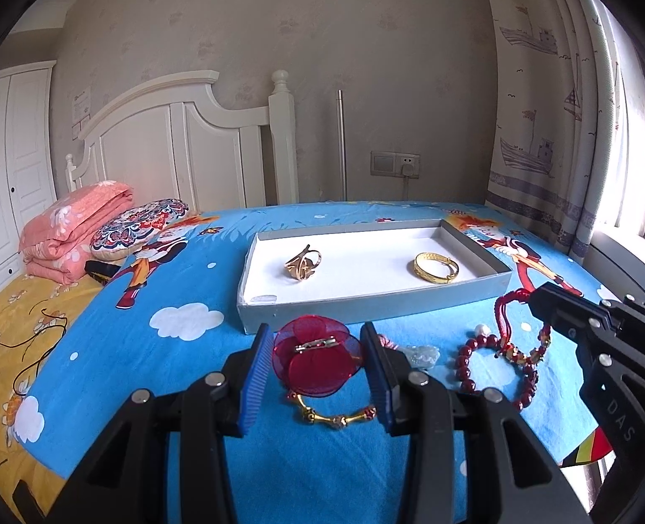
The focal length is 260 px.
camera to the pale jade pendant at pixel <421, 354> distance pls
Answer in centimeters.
Roughly 17.7 centimeters.

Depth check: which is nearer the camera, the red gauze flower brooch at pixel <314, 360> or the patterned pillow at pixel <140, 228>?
The red gauze flower brooch.

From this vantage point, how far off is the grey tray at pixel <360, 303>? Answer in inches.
Roughly 8.5 inches.

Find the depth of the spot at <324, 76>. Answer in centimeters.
Roughly 73.3 centimeters.

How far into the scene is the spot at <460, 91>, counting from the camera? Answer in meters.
Roughly 0.674 meters.

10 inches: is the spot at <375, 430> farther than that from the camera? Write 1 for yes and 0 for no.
0

